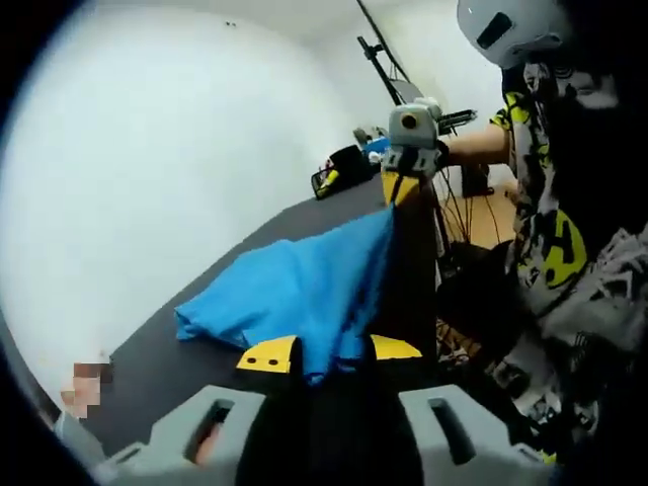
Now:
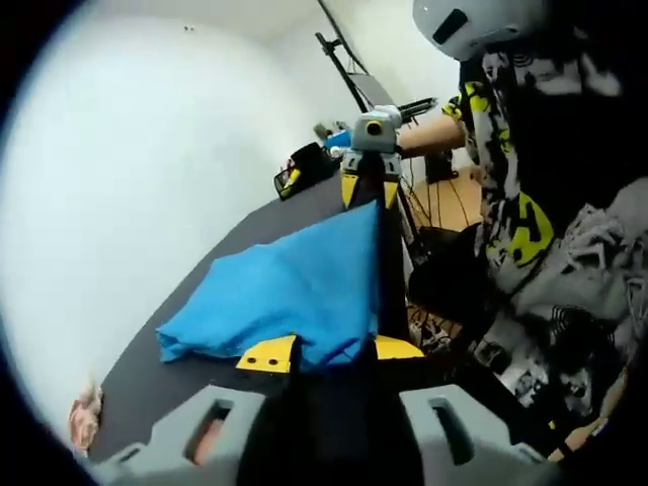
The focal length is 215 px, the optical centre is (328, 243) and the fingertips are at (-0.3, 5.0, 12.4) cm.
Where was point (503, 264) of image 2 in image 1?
[534, 284]
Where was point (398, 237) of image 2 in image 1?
[428, 247]
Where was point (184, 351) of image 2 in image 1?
[198, 332]
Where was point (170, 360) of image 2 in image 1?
[184, 339]
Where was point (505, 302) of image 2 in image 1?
[531, 324]
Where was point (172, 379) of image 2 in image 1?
[183, 357]
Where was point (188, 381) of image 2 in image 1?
[198, 361]
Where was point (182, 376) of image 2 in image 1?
[193, 355]
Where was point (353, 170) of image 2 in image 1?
[394, 167]
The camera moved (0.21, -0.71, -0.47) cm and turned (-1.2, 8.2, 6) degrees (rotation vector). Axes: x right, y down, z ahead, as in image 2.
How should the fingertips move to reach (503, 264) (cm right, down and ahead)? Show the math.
Same point in image 1: (534, 284)
Lens distortion: too large to triangulate
Depth: about 21.2 cm
Right of the camera: about 23.2 cm
Down from the camera: about 2.8 cm
From the fingertips = (right, down, depth) - fingertips = (23.2, 2.8, 21.2) - (-0.3, 5.0, 12.4) = (23.5, -2.2, 8.8) cm
Between the fingers? no
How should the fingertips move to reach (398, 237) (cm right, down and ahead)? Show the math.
Same point in image 1: (428, 247)
Lens distortion: small
Corrected for the turn = (428, 247) rotated by (1.2, -8.2, -6) degrees = (392, 234)
Shift in x = 392 - 398 = -6 px, too small to triangulate
Depth: about 24.4 cm
Right of the camera: about 8.3 cm
Down from the camera: about -0.7 cm
From the fingertips = (right, down, depth) - fingertips = (8.3, -0.7, 24.4) - (-0.3, 5.0, 12.4) = (8.6, -5.7, 12.0) cm
Between the fingers? no
